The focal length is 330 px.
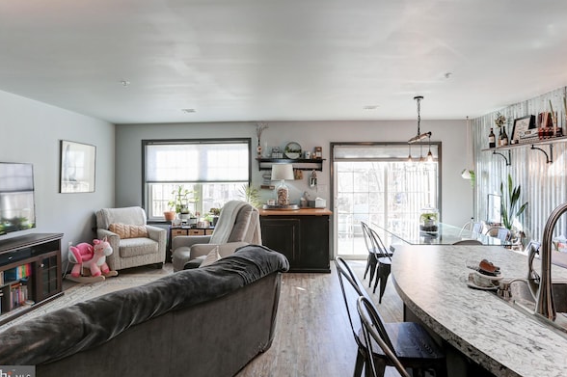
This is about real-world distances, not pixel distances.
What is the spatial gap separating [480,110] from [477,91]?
4.20 feet

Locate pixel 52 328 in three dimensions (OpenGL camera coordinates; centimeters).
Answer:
(-84, -51, -121)

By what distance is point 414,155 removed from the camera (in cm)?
584

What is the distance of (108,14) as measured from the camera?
6.71ft

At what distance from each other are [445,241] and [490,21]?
196 centimetres

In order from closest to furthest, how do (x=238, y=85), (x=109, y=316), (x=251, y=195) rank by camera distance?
1. (x=109, y=316)
2. (x=238, y=85)
3. (x=251, y=195)

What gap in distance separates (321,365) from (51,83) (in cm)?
378

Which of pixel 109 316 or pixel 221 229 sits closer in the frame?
pixel 109 316

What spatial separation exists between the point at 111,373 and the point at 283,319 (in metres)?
2.13

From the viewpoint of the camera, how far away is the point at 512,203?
4530 millimetres

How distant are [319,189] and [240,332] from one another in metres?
3.78

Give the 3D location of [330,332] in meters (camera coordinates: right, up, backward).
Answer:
(0.43, -1.32, -3.11)

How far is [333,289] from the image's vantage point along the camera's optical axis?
432cm

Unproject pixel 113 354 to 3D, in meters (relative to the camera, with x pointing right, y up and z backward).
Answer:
(-0.75, -0.73, -1.46)

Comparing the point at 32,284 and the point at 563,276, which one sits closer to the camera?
the point at 563,276

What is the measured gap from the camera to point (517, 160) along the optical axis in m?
4.61

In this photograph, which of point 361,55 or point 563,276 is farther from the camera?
point 361,55

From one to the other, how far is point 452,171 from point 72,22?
573 centimetres

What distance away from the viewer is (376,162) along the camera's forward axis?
5.93 metres

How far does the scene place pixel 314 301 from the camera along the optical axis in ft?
12.8

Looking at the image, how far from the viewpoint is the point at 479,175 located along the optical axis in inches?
221

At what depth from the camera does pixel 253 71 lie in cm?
315

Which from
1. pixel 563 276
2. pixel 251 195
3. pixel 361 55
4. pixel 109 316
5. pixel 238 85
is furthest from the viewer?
pixel 251 195
